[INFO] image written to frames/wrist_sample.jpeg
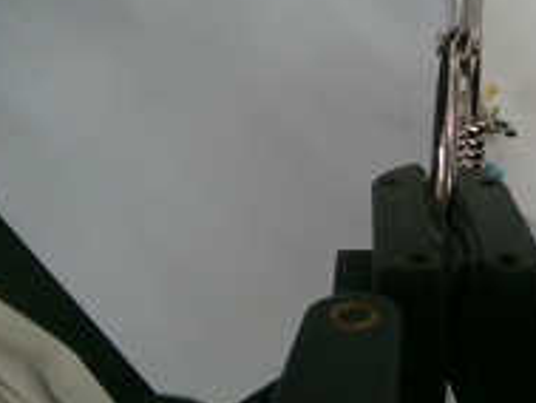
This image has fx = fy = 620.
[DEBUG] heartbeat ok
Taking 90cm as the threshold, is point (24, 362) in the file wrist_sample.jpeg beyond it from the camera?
No.

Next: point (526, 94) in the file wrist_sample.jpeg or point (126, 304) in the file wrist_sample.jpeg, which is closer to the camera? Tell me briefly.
Going with point (526, 94) in the file wrist_sample.jpeg.

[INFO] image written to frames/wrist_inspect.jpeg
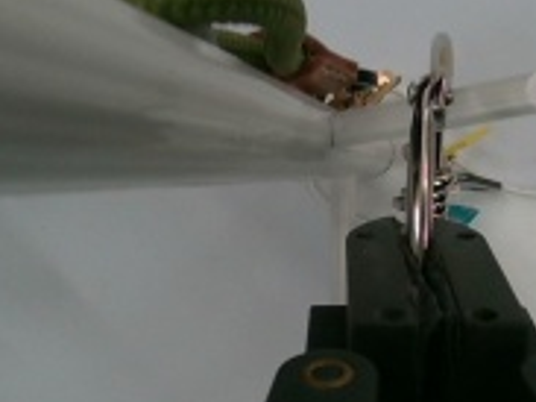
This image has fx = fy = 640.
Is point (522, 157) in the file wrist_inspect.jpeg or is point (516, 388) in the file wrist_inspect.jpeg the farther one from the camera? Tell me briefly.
Point (522, 157) in the file wrist_inspect.jpeg sits farther back.

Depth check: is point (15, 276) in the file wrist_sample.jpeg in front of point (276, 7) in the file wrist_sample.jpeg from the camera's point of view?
No.

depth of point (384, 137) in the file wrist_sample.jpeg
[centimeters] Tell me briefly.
It's roughly 30.5cm from the lens.

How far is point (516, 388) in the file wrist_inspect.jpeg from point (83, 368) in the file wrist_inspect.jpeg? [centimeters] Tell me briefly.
My estimate is 28.7cm.

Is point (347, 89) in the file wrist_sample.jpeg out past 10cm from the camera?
Yes.

